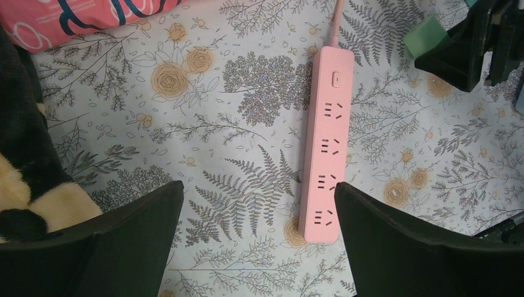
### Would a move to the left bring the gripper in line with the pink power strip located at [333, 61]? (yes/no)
No.

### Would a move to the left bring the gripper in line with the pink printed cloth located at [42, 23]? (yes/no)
Yes.

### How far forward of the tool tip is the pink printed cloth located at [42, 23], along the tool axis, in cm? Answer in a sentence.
Looking down the gripper's axis, the fingertips are behind the pink printed cloth located at [42, 23] by 15.5 cm.

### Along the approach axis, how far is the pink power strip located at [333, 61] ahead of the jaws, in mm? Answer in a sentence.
The along-axis distance from the fingertips to the pink power strip located at [333, 61] works out to 197 mm.

